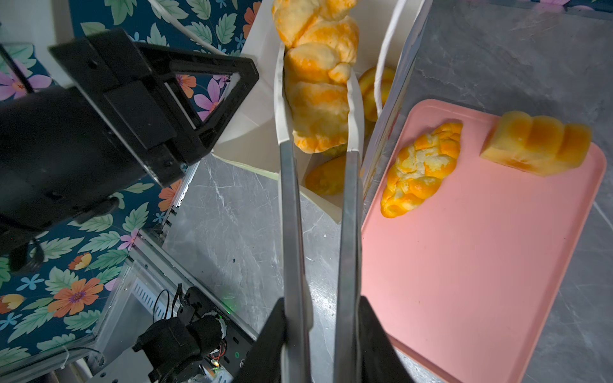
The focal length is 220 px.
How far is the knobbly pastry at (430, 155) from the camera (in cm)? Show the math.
Real size ≈ 18.7 cm
Endpoints: (383, 214), (457, 122)
Size in pixels = √((457 - 383)² + (214 - 122)²) = 118 px
Distance from the camera = focal length × real size / size in pixels = 220 × 18.7 / 118 = 34.9 cm
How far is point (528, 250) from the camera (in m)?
0.314
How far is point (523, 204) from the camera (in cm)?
32.4
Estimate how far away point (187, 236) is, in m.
0.511
